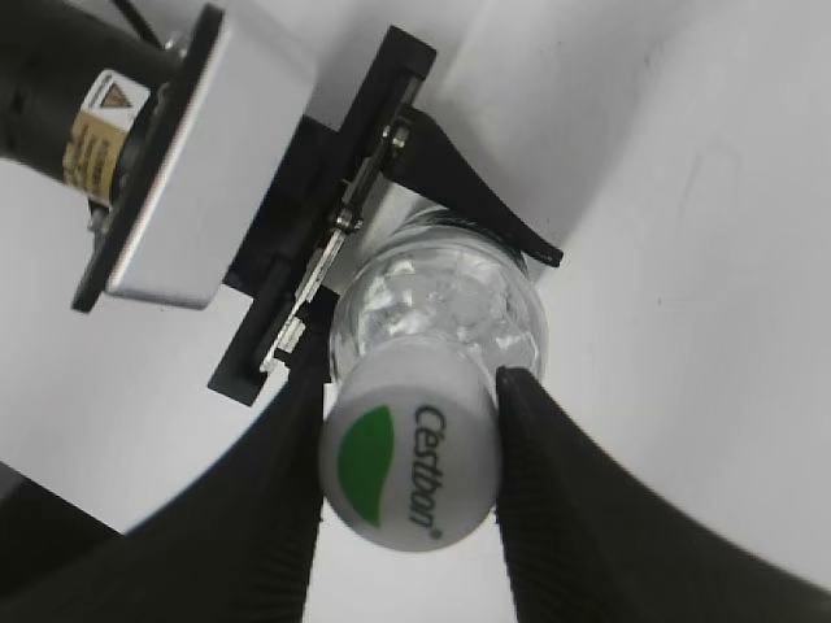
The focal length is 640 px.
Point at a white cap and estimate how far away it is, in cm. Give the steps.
Position in the image: (410, 457)
Edges: (410, 338), (410, 550)
Apparent span = 550 − 338 = 212 px
Real span ≈ 3.6 cm
Depth = focal length × real span ÷ apparent span = 640 × 3.6 ÷ 212 = 10.9 cm
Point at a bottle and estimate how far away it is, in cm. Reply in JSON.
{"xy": [443, 308], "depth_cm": 15.7}
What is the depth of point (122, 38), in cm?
20.8
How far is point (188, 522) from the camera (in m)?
0.073
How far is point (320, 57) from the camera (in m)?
0.265
